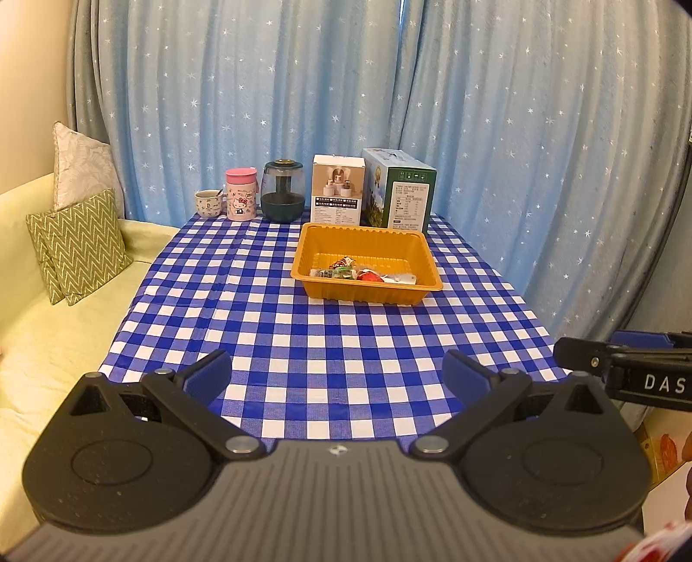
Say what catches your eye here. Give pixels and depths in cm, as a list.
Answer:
- pink Hello Kitty canister [241,195]: 85.3 cm
- orange plastic tray [322,242]: 72.9 cm
- dark green jar [282,193]: 88.0 cm
- green box [400,195]: 75.0 cm
- white box [337,190]: 81.9 cm
- small cup [208,204]: 86.0 cm

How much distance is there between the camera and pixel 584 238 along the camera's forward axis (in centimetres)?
96.3

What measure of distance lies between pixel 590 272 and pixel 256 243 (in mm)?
1236

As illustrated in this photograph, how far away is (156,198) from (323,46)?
3.188ft

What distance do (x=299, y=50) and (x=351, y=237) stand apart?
68.4cm

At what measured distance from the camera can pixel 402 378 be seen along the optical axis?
0.454 meters

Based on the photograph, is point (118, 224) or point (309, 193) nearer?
point (309, 193)

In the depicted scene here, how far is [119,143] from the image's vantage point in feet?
3.734

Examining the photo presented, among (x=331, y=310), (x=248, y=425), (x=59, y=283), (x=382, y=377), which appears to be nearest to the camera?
(x=248, y=425)

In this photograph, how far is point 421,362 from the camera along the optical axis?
1.585 ft

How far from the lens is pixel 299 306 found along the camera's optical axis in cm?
58.5

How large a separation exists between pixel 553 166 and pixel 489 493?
49.12 inches

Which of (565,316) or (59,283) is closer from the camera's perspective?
(59,283)

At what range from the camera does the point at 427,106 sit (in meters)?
0.897

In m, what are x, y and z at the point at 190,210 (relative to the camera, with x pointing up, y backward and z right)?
(0.271, -1.274, -0.629)

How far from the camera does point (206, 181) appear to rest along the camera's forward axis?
3.922 ft

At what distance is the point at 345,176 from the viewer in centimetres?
79.8

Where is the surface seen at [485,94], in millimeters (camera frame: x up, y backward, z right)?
(583, -850, 483)
